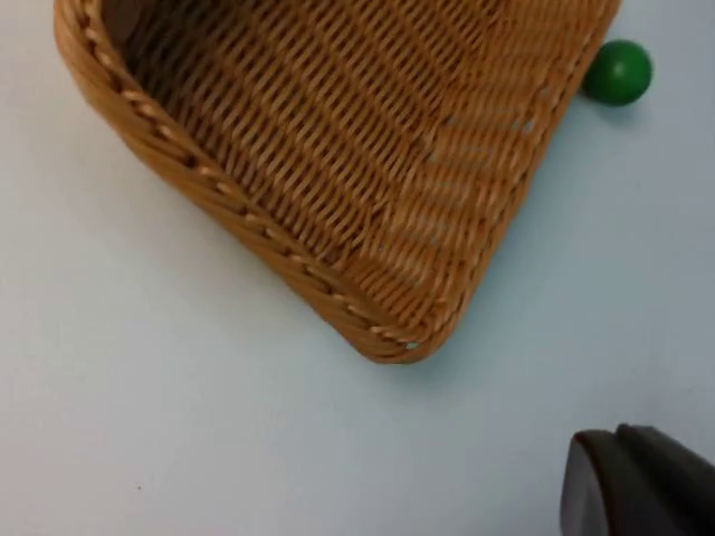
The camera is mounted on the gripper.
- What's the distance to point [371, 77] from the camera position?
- 34.9 cm.
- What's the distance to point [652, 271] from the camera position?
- 51.8 cm.
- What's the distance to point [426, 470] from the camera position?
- 37.5 cm.
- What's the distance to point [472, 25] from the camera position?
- 39.5 cm.
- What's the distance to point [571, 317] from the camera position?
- 45.2 cm.
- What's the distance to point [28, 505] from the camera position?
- 25.1 cm.
